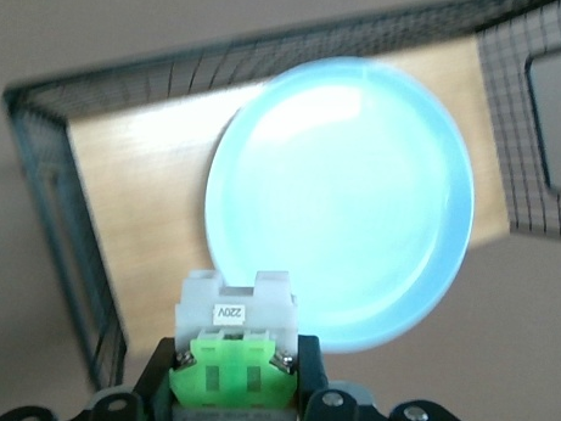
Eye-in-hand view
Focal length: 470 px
lens-to-surface at (427,20) distance (millimeters)	266
camera range to the surface at (262,338) (millimeters)	144
the red button at (236,369) vs the surface at (430,357) farther	surface at (430,357)
the surface at (427,389) camera depth (millimeters)	550
camera range to the surface at (366,237) (millimeters)	339
